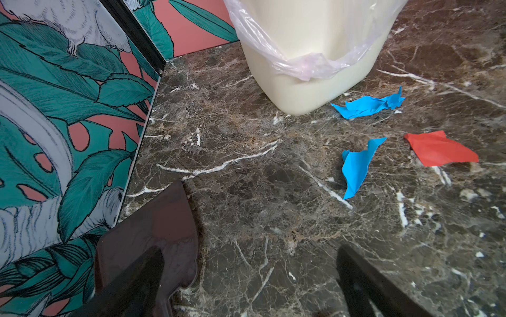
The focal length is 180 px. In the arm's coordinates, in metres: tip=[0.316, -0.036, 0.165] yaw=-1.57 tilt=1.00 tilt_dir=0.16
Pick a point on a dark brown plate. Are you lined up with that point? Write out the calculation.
Dark brown plate: at (153, 225)
Going straight down, the gripper lands at: (275, 259)
Gap right in the image ≈ -0.191 m
Gap up in the image ≈ 0.047 m
Image right, in the arm's axes = (cos(yaw), sin(yaw)) = (cos(-1.57), sin(-1.57)) = (0.001, -1.000)
Image up, in the arm's axes = (-sin(yaw), cos(yaw)) = (1.000, 0.001)
Move = gap right × image right + gap up × image up = -0.191 × (0.001, -1.000) + 0.047 × (1.000, 0.001) = (0.047, 0.191) m
New position = tip + move = (0.316, -0.036) + (0.047, 0.191) = (0.363, 0.155) m
Length of the move = √(0.047² + 0.191²) = 0.197 m
Lined up (within 0.02 m)? 0.197 ≥ 0.02, so no
